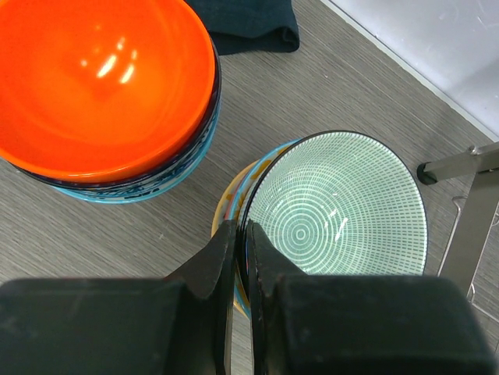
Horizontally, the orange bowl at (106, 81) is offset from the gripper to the left.
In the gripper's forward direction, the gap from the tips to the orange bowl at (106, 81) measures 6.6 centimeters.
